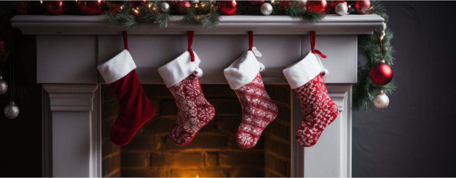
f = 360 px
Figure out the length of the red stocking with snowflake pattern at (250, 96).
about 0.52 m
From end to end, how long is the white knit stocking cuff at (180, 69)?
about 0.19 m
